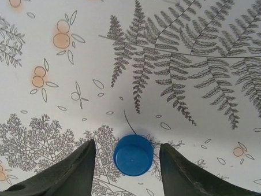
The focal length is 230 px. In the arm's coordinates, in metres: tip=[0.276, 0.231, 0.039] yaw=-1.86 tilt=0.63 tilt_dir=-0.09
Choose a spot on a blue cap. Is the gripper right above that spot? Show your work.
Blue cap: pixel (134, 155)
Going straight down, the gripper lands at: (127, 146)
Gap right in the picture ≈ 0.005 m
Gap up in the picture ≈ -0.003 m
Picture right, in the arm's axes = (cos(yaw), sin(yaw)) = (cos(-1.86), sin(-1.86)) = (-0.285, -0.958)
Picture up, in the arm's axes = (-sin(yaw), cos(yaw)) = (0.958, -0.285)
Move = gap right × picture right + gap up × picture up = 0.005 × (-0.285, -0.958) + (-0.003) × (0.958, -0.285) = (-0.004, -0.004) m
New position = tip + move = (0.276, 0.231) + (-0.004, -0.004) = (0.272, 0.227) m
Distance to move = √((-0.004)² + (-0.004)²) = 0.006 m
Lined up (within 0.02 m)? 0.006 < 0.02, so yes
